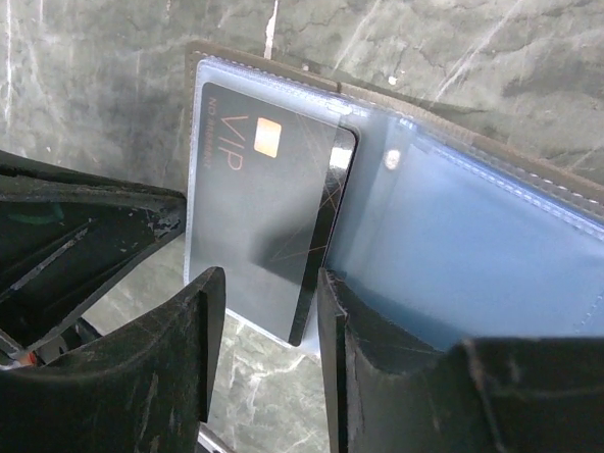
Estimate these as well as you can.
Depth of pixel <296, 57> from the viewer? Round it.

14 centimetres

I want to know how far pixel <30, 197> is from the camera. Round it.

14 centimetres

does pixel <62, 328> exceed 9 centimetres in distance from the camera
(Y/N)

Y

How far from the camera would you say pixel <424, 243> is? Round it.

12 centimetres

